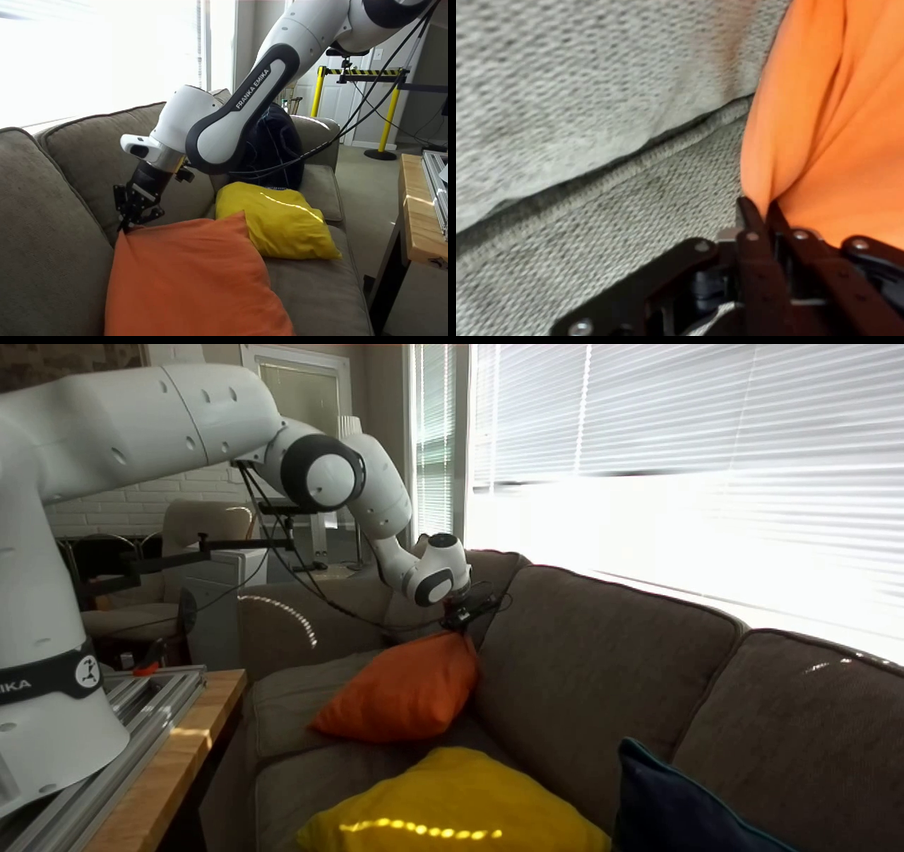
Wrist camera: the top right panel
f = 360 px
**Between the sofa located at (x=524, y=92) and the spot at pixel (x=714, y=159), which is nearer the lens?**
The sofa located at (x=524, y=92)

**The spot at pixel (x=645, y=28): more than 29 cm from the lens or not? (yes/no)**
No

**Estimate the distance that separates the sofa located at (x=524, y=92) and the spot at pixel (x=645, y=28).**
4.7 cm

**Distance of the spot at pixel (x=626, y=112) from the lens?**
15.5 cm

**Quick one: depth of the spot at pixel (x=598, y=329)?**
8.6 cm

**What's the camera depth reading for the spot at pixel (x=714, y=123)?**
22.6 cm

